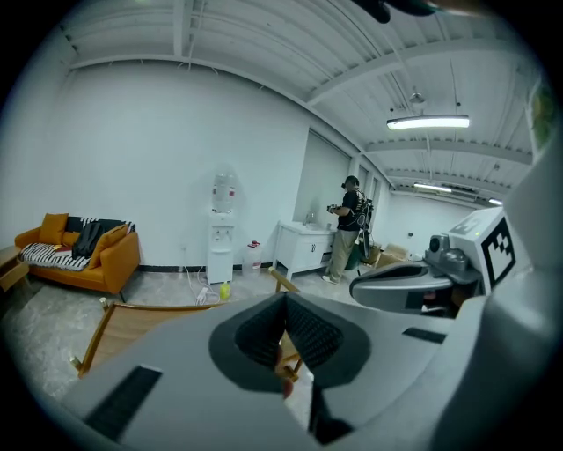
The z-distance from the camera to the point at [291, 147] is 186.9cm.
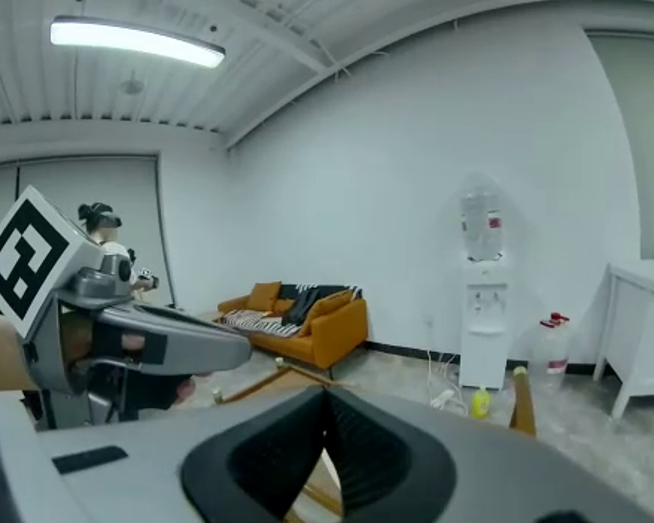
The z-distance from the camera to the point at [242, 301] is 281.6cm.
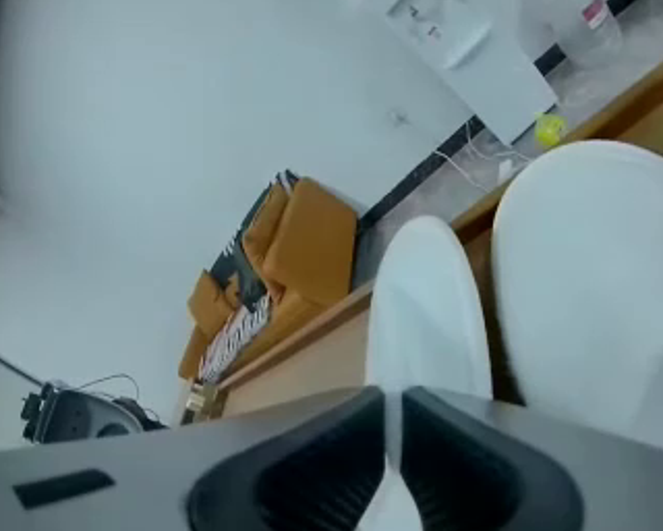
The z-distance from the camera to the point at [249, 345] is 179.9cm.
